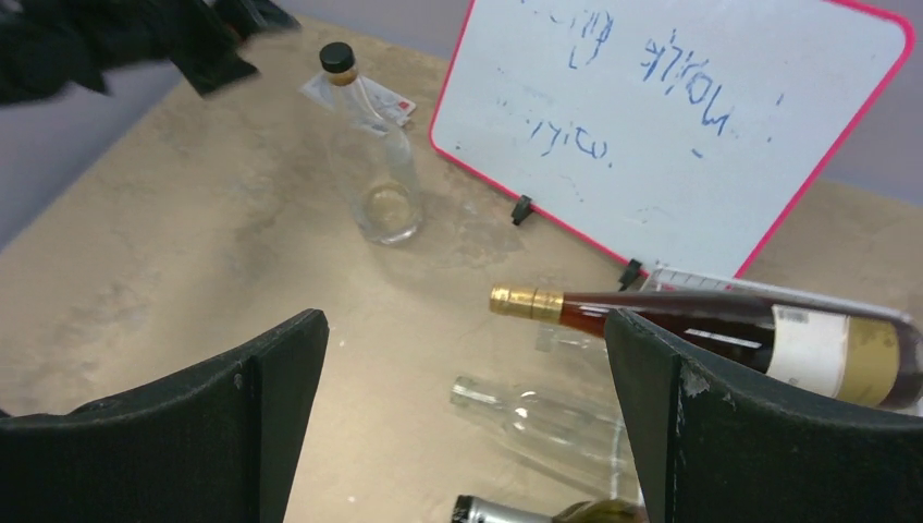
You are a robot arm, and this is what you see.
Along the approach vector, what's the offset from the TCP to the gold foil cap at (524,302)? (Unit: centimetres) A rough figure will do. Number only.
15
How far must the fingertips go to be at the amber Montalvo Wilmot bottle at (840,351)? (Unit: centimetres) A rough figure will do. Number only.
33
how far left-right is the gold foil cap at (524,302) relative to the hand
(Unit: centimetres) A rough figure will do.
5 right
